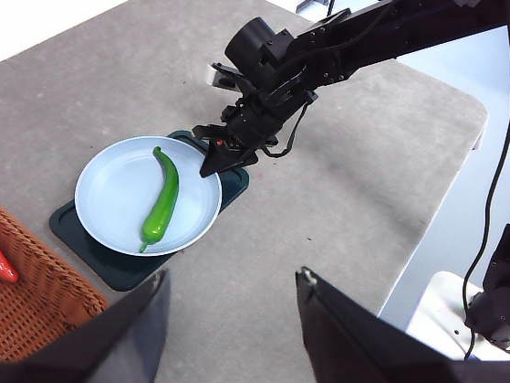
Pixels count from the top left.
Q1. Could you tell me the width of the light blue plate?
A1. Around 20.4 centimetres, I'd say.

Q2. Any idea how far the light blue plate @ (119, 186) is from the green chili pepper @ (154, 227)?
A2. It comes to 10.7 centimetres.

